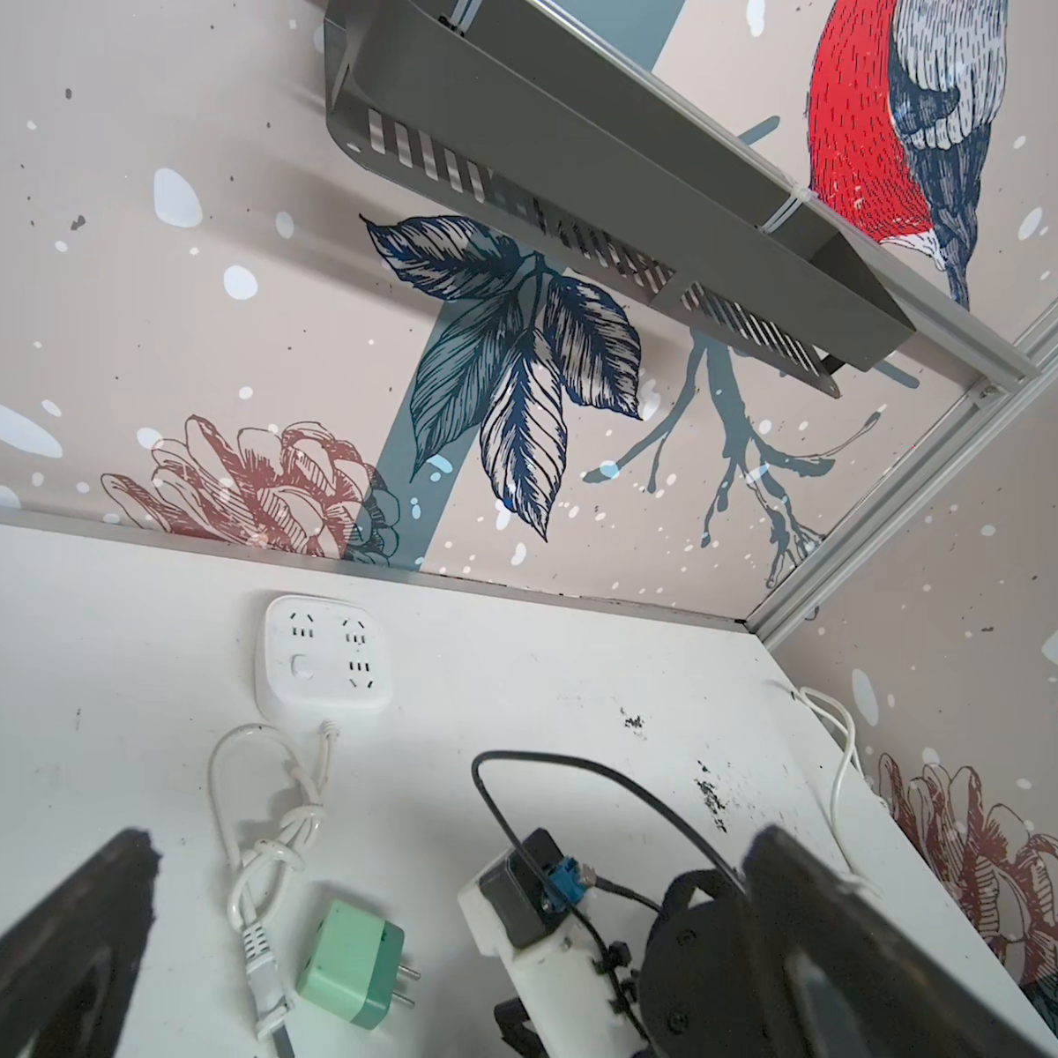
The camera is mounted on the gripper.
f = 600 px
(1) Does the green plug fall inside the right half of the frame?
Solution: No
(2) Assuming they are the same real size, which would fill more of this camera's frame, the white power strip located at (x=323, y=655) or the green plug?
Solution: The green plug
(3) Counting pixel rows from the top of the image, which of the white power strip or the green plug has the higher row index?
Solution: The green plug
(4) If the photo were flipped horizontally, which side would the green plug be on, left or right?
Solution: Right
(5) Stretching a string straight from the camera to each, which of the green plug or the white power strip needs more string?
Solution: The white power strip
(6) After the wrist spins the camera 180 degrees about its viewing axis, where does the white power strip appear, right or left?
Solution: Right
